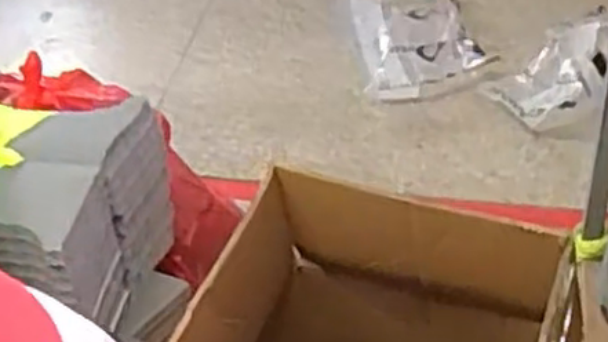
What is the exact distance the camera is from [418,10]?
1791mm

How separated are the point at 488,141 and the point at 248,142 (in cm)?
46.0

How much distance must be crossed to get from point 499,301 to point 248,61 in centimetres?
103.0

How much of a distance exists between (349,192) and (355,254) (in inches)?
4.74

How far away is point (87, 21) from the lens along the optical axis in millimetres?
2029

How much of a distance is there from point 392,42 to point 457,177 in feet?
1.038

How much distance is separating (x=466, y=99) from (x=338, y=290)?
741 mm

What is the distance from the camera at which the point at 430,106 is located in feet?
5.791

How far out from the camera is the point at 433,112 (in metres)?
1.760

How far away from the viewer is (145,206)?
42.64 inches

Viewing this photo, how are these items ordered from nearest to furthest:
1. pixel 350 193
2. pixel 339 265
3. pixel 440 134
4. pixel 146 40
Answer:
1. pixel 350 193
2. pixel 339 265
3. pixel 440 134
4. pixel 146 40

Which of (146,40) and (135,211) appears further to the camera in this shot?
(146,40)

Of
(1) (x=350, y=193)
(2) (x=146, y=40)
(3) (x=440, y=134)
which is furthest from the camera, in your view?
(2) (x=146, y=40)

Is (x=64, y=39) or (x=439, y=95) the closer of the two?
(x=439, y=95)

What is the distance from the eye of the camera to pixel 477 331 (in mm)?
1103

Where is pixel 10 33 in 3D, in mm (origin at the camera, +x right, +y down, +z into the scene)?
(-646, -305, 2054)

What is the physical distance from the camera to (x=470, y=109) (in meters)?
1.753

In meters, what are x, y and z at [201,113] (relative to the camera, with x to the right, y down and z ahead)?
(-0.201, -0.114, 1.819)

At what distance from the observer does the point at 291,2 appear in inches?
78.44

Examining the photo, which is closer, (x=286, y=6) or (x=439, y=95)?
(x=439, y=95)

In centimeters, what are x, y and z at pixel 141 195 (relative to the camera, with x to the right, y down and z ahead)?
(-18.7, 2.7, 106.9)

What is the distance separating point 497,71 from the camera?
1.793 meters

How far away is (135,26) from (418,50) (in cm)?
64.4
